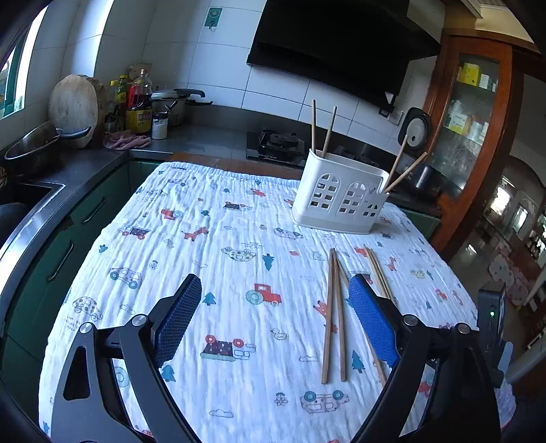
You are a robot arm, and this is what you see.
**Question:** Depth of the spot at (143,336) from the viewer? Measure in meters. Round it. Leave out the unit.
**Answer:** 0.06

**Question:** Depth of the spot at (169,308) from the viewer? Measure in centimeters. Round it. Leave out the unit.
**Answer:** 8

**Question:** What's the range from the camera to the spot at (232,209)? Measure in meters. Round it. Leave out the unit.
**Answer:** 0.42

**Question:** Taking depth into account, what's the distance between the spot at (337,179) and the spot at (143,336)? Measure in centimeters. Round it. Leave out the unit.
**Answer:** 37

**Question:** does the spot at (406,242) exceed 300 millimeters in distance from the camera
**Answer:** Yes

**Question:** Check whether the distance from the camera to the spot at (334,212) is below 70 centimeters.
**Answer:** Yes

